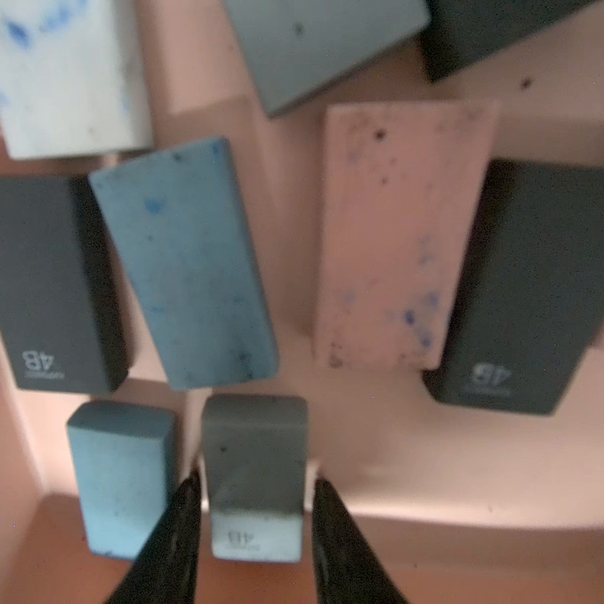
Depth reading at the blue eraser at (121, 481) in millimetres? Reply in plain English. About 86 millimeters from the camera.
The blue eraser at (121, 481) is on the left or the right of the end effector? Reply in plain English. left
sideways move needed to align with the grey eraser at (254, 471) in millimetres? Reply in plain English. My estimate is 2 millimeters left.
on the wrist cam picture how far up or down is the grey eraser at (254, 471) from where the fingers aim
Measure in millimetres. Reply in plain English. Move 18 millimeters up.
